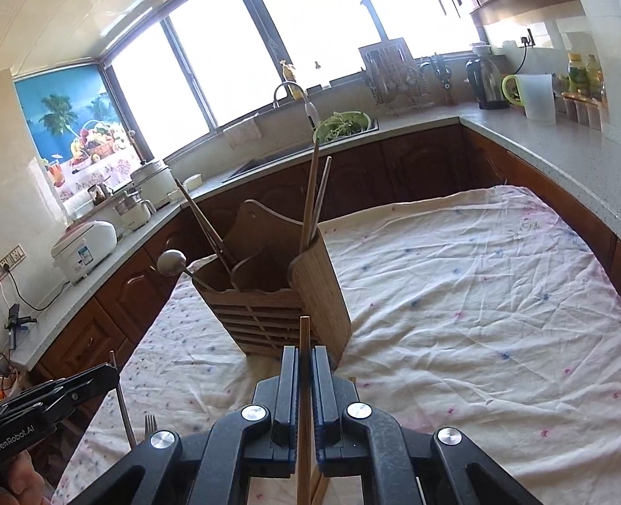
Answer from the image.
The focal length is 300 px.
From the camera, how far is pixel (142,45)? About 1.638 meters
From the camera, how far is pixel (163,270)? About 0.316 meters
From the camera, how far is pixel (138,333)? About 1.080 meters
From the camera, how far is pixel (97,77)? About 1.642 meters
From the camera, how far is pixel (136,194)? About 1.448 meters
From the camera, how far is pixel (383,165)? About 1.199 meters
